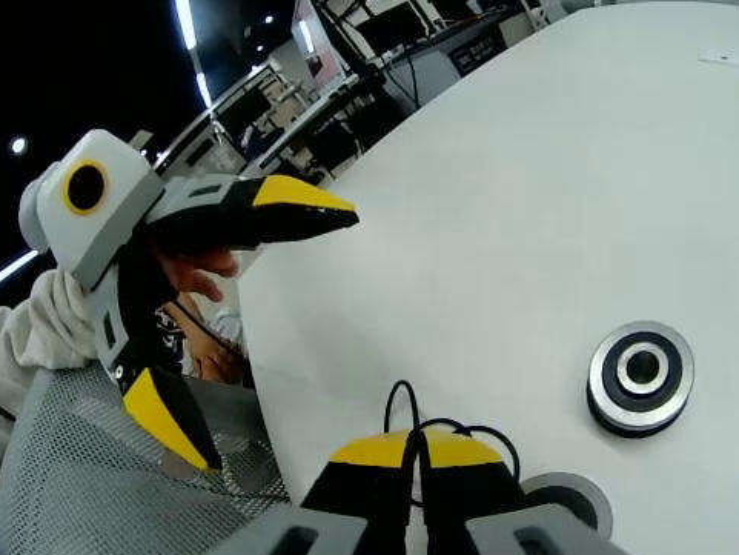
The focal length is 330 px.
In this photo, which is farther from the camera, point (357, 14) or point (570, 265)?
point (357, 14)

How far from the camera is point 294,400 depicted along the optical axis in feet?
0.707

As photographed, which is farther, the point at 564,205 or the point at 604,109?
the point at 604,109

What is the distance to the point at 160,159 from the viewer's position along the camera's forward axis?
453.4 centimetres

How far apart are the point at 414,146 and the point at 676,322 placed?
37.4cm

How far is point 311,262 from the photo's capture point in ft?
1.151

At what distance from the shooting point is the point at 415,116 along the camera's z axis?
1.693 ft

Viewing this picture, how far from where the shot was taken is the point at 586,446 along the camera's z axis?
0.089 m

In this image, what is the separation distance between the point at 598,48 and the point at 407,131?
0.347 meters

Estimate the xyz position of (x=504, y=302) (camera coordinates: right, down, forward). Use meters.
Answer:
(0.071, 0.013, 0.160)

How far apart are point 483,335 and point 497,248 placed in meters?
0.063

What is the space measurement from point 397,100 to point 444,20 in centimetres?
106.2

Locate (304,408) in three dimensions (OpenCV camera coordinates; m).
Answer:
(-0.045, 0.087, 0.203)

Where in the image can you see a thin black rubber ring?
(400,405)

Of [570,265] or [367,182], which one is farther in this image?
[367,182]

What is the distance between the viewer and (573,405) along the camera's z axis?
4.04 inches

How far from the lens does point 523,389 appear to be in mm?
123

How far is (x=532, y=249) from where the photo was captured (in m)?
0.170
